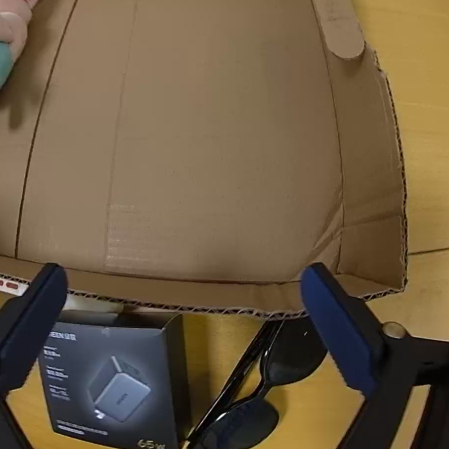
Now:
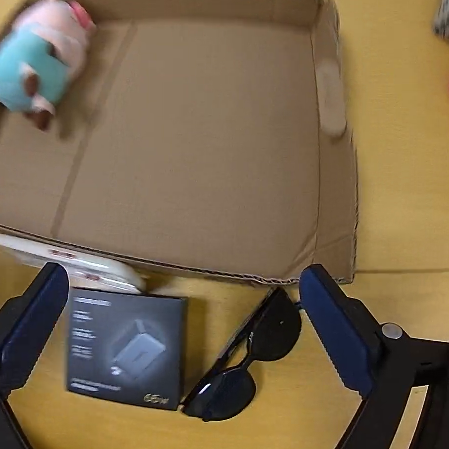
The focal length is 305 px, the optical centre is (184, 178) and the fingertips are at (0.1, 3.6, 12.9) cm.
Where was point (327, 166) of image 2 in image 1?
[344, 109]
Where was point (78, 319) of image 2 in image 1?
[49, 356]
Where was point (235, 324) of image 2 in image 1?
[245, 341]
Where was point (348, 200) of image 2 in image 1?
[387, 153]
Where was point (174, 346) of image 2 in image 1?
[162, 384]
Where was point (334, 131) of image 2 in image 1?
[348, 53]
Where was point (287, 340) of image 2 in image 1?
[311, 357]
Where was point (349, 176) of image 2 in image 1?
[383, 116]
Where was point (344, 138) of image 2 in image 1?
[365, 61]
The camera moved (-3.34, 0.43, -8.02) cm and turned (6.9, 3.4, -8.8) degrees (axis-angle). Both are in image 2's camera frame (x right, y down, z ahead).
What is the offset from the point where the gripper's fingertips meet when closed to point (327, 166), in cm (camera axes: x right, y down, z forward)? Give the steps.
In image 1: (344, 109)
Lens distortion: too large to triangulate
Estimated depth ≈ 27.0 cm
Right of the camera ≈ 13.7 cm
Down from the camera ≈ -1.1 cm
Offset = (right, down, depth) - fingertips = (13.7, -1.1, 27.0) - (0.1, 3.6, 12.9) = (13.6, -4.7, 14.1) cm
If I closed now, would that point be between the fingertips? no
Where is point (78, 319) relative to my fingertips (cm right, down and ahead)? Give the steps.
In image 1: (49, 356)
Lens distortion: too large to triangulate
Estimated depth ≈ 22.7 cm
Right of the camera ≈ -9.0 cm
Down from the camera ≈ 12.0 cm
Offset = (right, down, depth) - fingertips = (-9.0, 12.0, 22.7) - (0.1, 3.6, 12.9) = (-9.1, 8.4, 9.8) cm
If I closed now, would that point be between the fingertips? no
